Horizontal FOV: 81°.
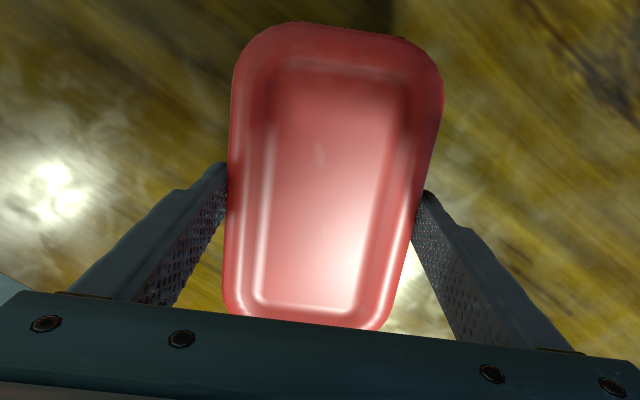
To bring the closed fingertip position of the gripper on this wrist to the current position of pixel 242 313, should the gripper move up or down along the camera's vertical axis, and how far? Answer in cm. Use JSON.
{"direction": "down", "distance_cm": 6.7}

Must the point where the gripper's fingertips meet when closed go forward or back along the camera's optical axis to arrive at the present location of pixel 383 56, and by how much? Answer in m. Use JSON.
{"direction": "back", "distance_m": 0.045}

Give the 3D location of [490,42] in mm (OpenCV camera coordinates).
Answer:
(108, -100, 239)

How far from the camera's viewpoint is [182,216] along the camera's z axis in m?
0.14

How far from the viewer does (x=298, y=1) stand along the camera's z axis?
231mm

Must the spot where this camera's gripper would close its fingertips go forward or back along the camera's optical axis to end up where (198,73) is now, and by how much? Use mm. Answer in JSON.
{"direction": "forward", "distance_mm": 38}

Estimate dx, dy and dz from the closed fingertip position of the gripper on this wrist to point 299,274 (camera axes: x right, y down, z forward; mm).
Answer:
(-12, 44, 2)

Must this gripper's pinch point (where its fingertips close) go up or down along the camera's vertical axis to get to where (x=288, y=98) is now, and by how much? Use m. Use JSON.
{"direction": "up", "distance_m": 0.045}

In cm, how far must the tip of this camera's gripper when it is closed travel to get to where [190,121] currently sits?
11.4

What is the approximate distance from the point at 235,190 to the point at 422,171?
0.302ft

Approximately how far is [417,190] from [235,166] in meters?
0.09

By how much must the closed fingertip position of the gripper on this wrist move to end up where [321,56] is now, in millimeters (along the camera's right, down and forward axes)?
(0, -60, -44)

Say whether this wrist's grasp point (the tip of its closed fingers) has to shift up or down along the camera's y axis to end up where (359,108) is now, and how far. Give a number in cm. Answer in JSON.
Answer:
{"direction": "up", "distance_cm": 4.1}

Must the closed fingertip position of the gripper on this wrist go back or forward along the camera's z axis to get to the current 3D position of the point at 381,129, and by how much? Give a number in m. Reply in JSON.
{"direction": "back", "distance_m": 0.029}

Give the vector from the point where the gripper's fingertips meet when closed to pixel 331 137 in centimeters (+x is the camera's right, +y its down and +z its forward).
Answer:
(0.5, -2.8, -2.7)

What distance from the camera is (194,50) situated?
0.24 metres

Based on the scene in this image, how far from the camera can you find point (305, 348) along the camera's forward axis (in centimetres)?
7.1

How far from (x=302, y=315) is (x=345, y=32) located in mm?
152

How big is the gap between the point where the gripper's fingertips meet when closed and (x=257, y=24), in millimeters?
118

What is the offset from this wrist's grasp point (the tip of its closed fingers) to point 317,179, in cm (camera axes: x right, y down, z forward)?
(-0.2, -0.8, -1.9)
